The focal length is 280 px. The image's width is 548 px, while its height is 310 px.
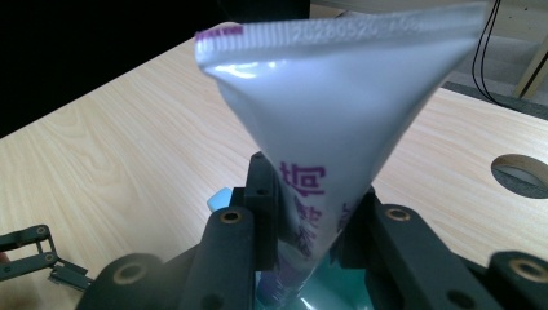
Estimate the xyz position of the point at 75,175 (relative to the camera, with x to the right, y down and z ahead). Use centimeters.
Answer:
(-24.4, 2.5, 34.4)

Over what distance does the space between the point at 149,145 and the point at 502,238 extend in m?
0.374

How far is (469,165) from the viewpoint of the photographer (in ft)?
0.876

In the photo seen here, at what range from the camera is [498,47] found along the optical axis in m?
1.472

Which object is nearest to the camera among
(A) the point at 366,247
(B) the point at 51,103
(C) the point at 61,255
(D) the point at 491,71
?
(A) the point at 366,247

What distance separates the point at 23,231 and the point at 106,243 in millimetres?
70

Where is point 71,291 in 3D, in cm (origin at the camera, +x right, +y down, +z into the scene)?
(-17.6, 11.9, 24.3)

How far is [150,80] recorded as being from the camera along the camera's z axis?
471 millimetres

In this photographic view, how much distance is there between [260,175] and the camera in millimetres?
88

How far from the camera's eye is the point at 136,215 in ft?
0.943

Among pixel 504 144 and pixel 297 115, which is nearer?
pixel 297 115

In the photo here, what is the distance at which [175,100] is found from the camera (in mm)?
420

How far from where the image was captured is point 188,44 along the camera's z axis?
54.4cm

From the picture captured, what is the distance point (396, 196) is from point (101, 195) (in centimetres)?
31.0

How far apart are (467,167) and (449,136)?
0.139ft

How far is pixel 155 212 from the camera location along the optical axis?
0.285 metres

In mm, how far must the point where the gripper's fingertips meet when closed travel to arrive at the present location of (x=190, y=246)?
178

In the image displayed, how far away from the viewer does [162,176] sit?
0.318m

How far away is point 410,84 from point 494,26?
1.493 m

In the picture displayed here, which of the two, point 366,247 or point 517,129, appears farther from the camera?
point 517,129

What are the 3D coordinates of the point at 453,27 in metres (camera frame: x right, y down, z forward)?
(0.030, -0.021, 0.047)

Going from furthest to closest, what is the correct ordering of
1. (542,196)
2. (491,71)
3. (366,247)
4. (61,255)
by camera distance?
(491,71), (61,255), (542,196), (366,247)

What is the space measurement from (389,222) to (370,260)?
16mm

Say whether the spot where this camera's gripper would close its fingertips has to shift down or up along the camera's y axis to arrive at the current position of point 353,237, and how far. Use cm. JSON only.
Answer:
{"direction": "down", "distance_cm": 1.8}

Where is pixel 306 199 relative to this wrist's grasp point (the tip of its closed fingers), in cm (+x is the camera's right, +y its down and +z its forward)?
(-0.1, 0.4, -4.7)

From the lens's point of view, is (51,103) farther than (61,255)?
Yes

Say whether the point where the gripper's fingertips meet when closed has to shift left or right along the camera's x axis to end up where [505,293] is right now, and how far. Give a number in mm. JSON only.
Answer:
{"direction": "right", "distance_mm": 36}
